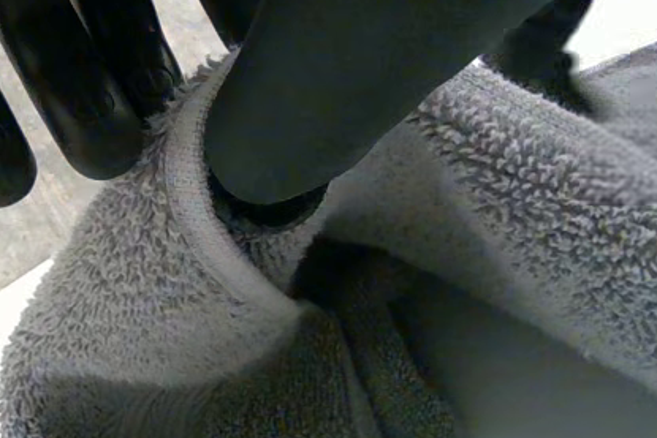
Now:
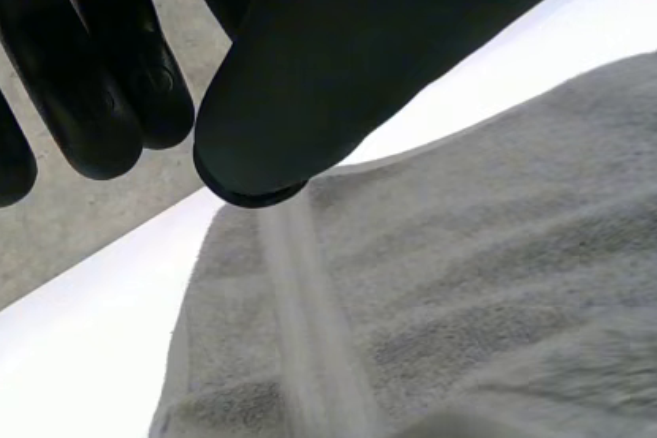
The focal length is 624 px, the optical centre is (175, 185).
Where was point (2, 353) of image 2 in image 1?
out of view
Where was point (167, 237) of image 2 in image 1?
[9, 314]
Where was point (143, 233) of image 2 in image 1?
out of view
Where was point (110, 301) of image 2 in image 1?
out of view
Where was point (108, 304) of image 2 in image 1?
out of view
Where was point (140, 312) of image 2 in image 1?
out of view
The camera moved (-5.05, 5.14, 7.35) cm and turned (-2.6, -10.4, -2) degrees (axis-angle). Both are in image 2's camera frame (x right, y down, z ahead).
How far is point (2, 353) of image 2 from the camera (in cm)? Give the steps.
Match in image 1: out of view, so can't triangulate
Depth ~ 53.7 cm
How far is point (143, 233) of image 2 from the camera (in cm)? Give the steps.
Match in image 1: out of view, so can't triangulate
Depth ~ 66.6 cm
